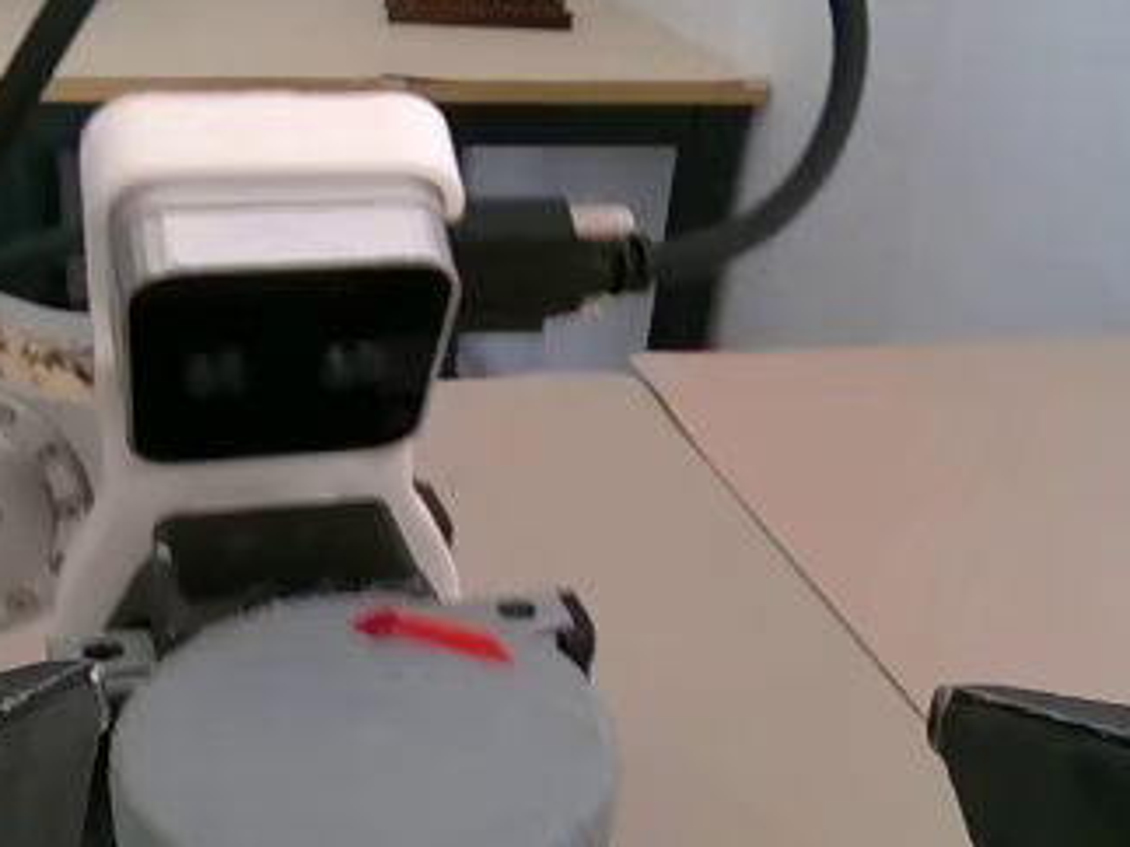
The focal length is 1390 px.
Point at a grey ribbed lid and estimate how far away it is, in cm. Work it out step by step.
Position in the image: (341, 803)
Edges: (110, 784), (613, 784)
Span in pixels = 613 - 110 = 503 px
Physical span: about 4.4 cm
Distance from the camera = focal length * physical span / span in pixels = 1390 * 4.4 / 503 = 12.2 cm
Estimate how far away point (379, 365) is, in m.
0.181
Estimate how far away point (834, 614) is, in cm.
54.5
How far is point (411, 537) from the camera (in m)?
0.208
